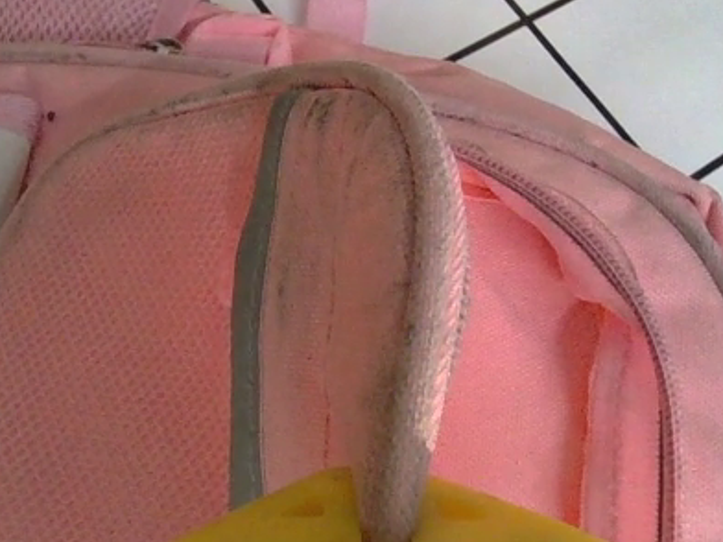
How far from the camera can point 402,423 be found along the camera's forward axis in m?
0.085

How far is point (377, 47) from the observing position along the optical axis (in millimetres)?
310

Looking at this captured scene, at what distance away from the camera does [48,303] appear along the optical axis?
7.19 inches

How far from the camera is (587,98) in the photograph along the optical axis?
12.39 inches

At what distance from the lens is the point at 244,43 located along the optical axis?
237 mm

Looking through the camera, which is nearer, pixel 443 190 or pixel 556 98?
pixel 443 190

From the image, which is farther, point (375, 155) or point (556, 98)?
point (556, 98)

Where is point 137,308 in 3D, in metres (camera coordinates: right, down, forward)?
(-0.055, 0.009, 0.179)

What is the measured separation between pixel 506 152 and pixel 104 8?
14.3 cm

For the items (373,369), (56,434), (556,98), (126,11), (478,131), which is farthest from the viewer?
(556,98)

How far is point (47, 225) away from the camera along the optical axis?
19.0cm

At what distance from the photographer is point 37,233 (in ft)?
0.622

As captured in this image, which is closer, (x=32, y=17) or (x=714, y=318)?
(x=714, y=318)

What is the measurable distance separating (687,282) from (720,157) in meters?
0.147

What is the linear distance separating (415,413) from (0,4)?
222mm

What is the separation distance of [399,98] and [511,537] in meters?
0.064

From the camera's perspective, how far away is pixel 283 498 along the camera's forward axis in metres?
0.083

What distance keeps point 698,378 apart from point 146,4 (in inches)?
8.07

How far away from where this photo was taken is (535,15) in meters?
0.327

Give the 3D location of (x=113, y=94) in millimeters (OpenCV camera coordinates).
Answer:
(-77, -55, 223)

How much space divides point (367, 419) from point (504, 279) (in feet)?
0.420

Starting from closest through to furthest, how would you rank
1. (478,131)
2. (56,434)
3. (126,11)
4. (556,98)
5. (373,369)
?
(373,369)
(56,434)
(478,131)
(126,11)
(556,98)

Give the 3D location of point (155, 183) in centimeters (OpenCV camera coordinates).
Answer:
(-5.2, -2.2, 18.4)
